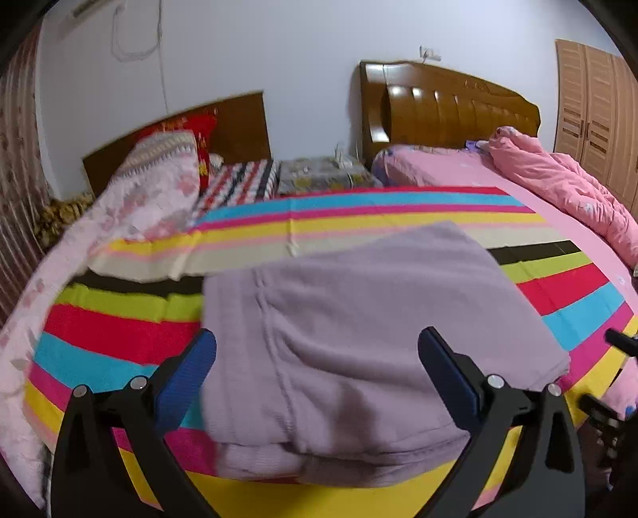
Input: please estimate depth for the flowered quilt at (151, 199)
a. 142.8 centimeters
b. 86.6 centimeters
Output: b. 86.6 centimeters
Input: From where this photo was taken, how far away is the folded lilac pants at (370, 326)?
a. 18.8 centimeters
b. 96.4 centimeters
c. 32.4 centimeters
d. 55.9 centimeters
Output: a. 18.8 centimeters
Input: Estimate how far from the lens pixel (107, 252) is.
a. 8.3 centimeters
b. 17.5 centimeters
c. 36.9 centimeters
Output: c. 36.9 centimeters
Input: how far away is pixel (260, 62) from the camera in this shot
a. 72.4 centimeters
b. 161.5 centimeters
c. 48.5 centimeters
d. 108.1 centimeters
Output: d. 108.1 centimeters
Input: Verify: the wooden headboard at (450, 111) has smaller depth from the camera than the bright striped blanket at (119, 330).
a. Yes
b. No
Output: b. No
Input: What's the depth to pixel (393, 101)?
a. 170.8 centimeters
b. 119.2 centimeters
Output: b. 119.2 centimeters
